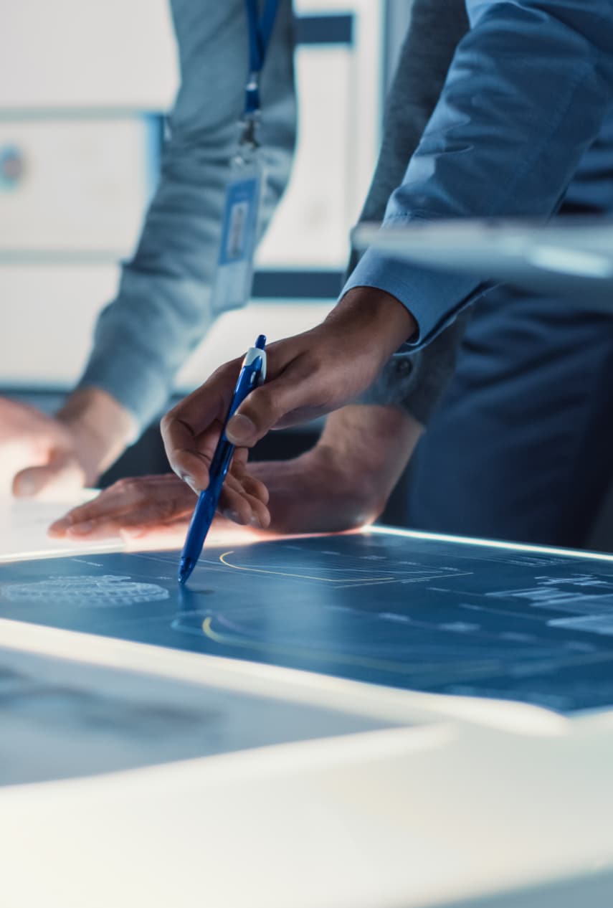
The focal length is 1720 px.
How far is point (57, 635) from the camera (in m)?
0.681
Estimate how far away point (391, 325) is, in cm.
90.2
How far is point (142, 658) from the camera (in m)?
0.655
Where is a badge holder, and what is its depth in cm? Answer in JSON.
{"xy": [240, 222], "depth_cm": 119.5}
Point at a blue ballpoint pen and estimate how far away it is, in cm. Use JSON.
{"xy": [221, 461], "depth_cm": 82.2}
